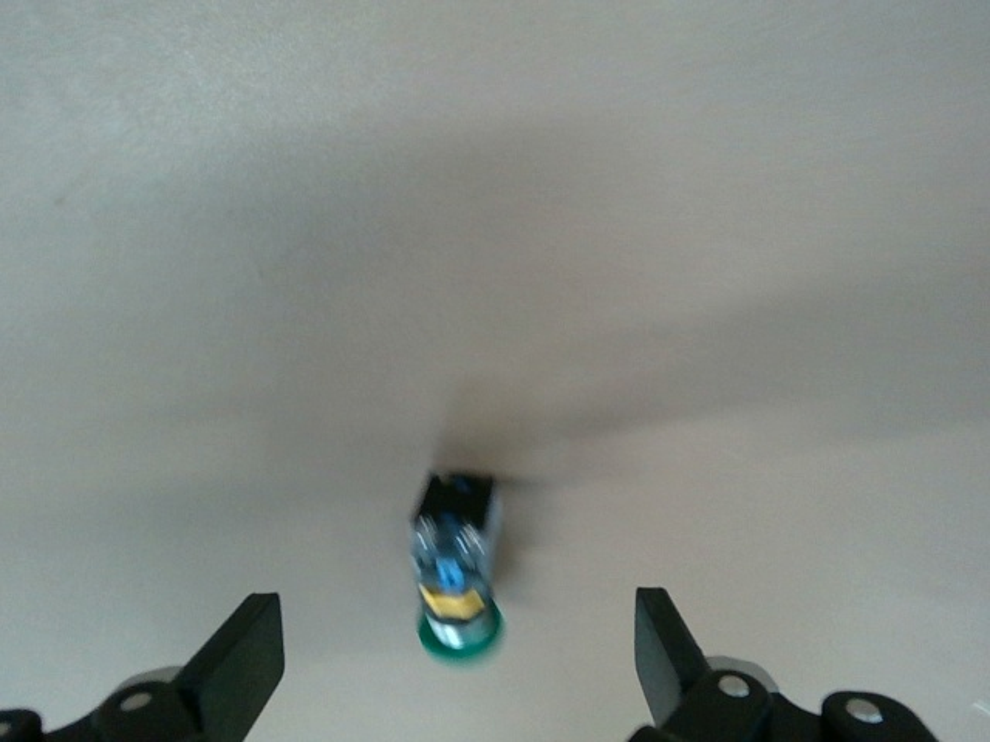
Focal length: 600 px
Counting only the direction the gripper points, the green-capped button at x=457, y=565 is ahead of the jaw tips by 2 inches.
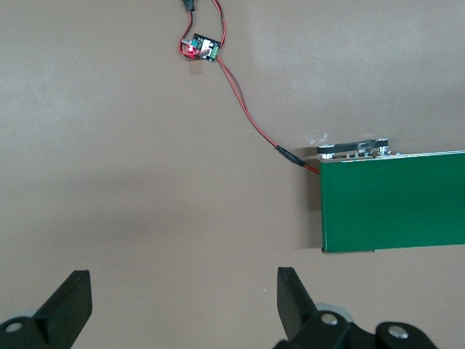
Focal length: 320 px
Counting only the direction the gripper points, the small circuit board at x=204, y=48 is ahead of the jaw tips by 16 inches.
